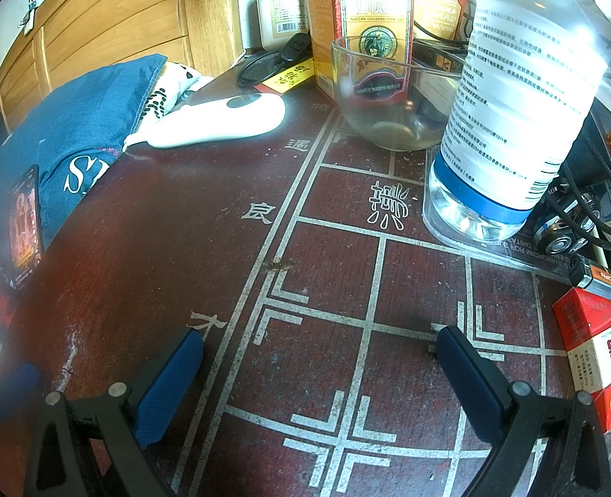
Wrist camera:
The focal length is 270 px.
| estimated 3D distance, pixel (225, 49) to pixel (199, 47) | 36.5 cm |
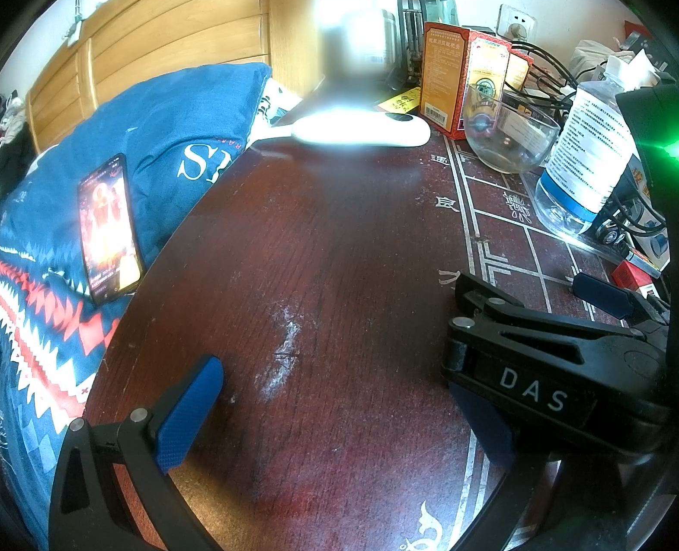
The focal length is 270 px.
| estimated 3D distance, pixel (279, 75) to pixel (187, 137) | 304.8 cm |
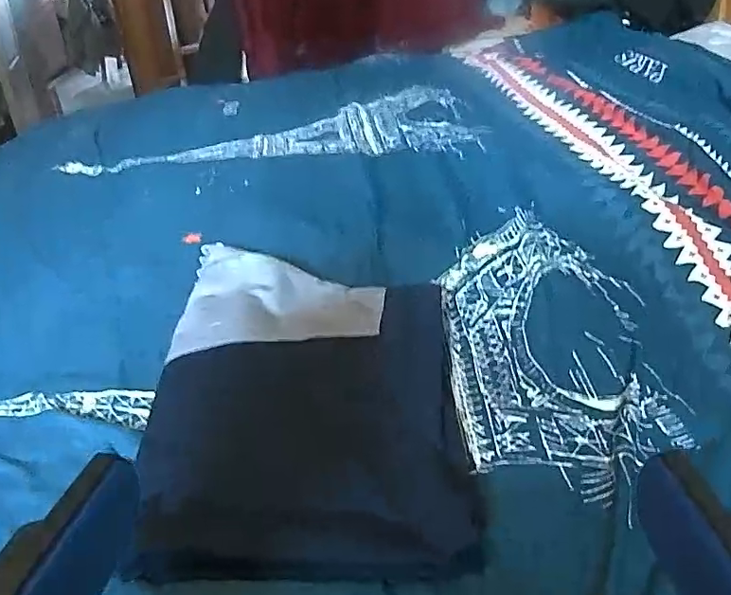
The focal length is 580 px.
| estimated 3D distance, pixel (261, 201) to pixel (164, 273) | 18.5 cm |
